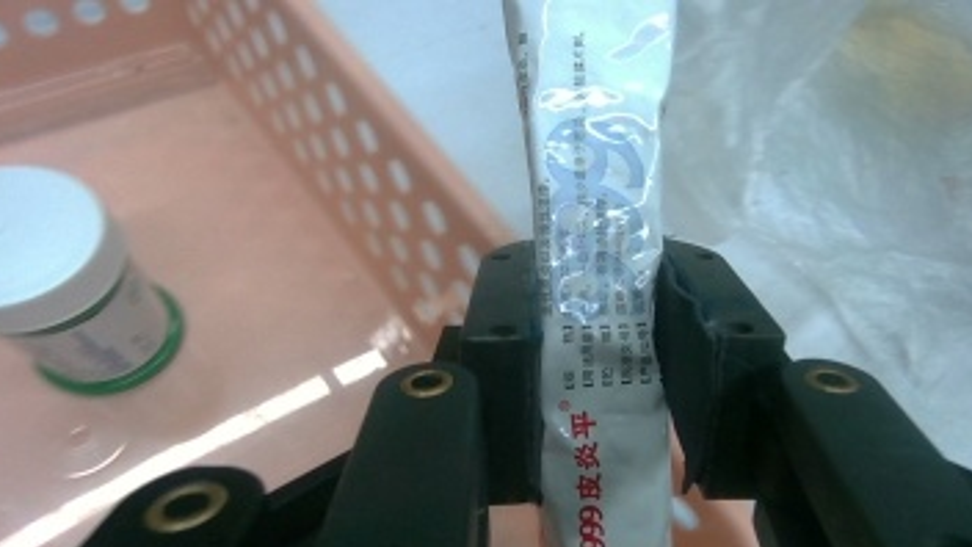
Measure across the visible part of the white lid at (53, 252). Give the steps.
Physical size ≈ 3.8 cm
Endpoints: (53, 172), (53, 324)
Apparent size = 324 - 172 = 152 px
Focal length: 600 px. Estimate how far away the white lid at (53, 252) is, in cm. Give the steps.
Depth = focal length × physical size / apparent size = 600 × 3.8 / 152 = 15.0 cm
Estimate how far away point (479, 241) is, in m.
0.14
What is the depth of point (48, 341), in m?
0.15
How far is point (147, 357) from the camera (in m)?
0.18
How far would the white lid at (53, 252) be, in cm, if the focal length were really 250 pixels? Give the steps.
Depth = focal length × physical size / apparent size = 250 × 3.8 / 152 = 6.2 cm
